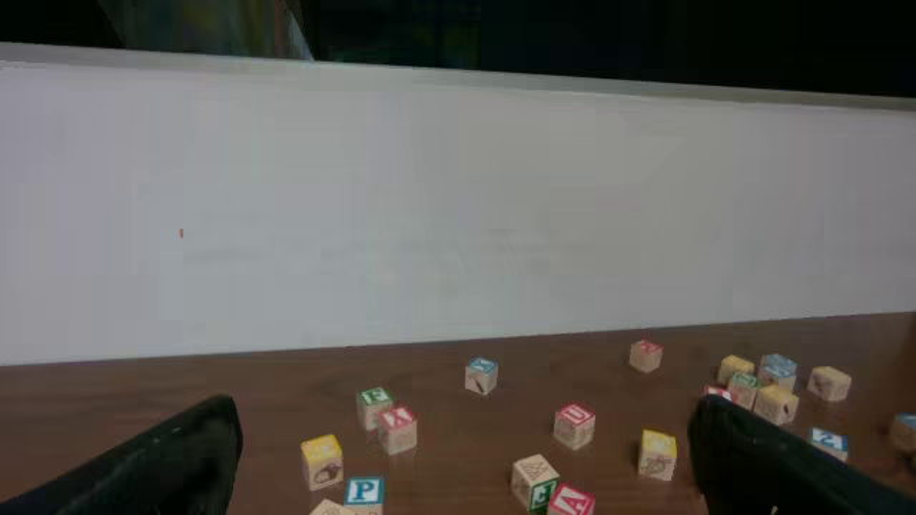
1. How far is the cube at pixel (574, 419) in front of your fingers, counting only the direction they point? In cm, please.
around 28.1 centimeters
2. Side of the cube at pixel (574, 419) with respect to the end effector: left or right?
right
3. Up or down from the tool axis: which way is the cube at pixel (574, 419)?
down
